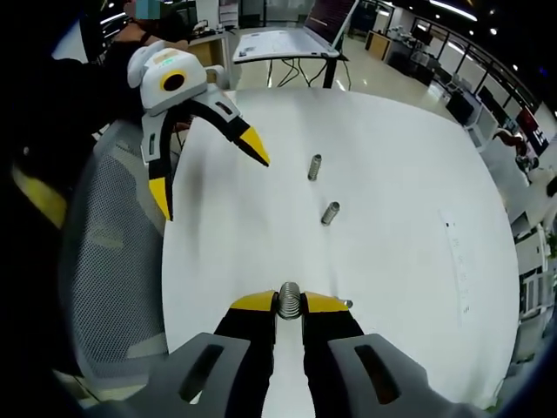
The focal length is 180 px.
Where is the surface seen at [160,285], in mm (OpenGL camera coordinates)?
(-228, -132, -260)

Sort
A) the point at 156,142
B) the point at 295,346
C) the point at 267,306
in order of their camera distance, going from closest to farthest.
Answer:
the point at 267,306 < the point at 156,142 < the point at 295,346

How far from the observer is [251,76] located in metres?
1.898

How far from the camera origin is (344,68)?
2255 millimetres

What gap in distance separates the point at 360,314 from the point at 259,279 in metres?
0.162

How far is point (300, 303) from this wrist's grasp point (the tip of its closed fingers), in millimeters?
16

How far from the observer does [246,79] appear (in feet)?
6.071

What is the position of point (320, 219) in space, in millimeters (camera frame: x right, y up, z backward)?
(56, -12, -293)

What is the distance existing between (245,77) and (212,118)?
237.8cm

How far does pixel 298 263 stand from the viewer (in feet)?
0.862

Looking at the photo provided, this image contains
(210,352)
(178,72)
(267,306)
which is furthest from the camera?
(178,72)

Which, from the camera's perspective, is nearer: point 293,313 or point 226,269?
point 293,313

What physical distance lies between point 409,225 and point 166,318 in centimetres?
45.7

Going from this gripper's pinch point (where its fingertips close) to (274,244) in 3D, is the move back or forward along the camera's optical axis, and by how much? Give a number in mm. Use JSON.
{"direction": "forward", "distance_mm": 148}

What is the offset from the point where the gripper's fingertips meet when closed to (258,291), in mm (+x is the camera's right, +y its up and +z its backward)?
(-44, -49, -117)

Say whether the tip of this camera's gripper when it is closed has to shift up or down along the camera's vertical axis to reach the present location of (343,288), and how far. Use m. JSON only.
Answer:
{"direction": "down", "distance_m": 0.051}

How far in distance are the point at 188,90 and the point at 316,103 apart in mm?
383

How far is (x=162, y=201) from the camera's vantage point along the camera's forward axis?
161 mm

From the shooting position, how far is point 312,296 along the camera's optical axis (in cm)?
10.6

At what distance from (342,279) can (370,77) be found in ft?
10.967

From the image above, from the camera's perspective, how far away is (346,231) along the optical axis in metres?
0.287

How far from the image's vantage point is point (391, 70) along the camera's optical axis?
2.623 metres

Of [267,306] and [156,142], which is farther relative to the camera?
[156,142]

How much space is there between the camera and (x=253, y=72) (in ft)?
6.418

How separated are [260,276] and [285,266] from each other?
0.130 ft

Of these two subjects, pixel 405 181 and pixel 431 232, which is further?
pixel 405 181

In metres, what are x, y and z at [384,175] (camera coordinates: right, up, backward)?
(0.206, 0.078, -0.343)
